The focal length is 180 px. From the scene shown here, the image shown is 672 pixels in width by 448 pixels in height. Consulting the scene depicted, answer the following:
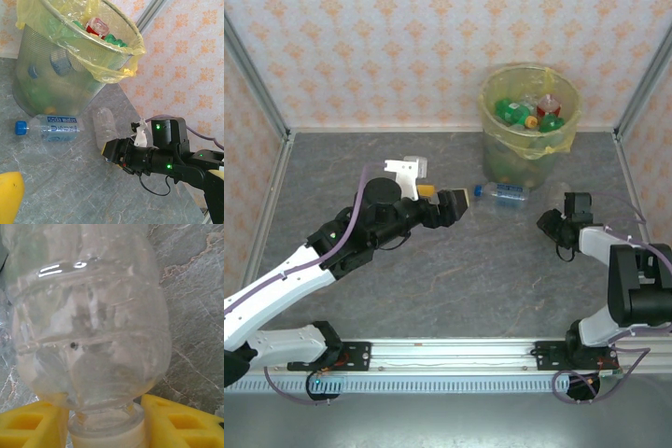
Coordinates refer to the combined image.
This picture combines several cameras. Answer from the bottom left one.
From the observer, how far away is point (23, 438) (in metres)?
0.06

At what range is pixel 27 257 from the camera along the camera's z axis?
0.08 m

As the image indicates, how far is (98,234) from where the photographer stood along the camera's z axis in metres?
0.07

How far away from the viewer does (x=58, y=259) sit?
0.07m

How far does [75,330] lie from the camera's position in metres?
0.07

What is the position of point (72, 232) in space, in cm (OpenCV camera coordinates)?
(-1.7, -4.3, 7.4)

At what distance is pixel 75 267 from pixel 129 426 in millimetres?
68

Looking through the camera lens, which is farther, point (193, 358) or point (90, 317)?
point (193, 358)

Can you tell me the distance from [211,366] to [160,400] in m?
0.03

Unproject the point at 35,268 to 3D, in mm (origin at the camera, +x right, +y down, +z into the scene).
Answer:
(-33, -29, 75)

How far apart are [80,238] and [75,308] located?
3.1cm

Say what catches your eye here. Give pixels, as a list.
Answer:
- clear unlabelled bottle (89, 317)

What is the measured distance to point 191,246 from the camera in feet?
0.30

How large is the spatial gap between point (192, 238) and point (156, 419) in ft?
0.28

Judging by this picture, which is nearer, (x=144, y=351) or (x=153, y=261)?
(x=144, y=351)

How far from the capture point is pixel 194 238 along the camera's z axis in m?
0.09

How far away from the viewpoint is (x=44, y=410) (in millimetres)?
71
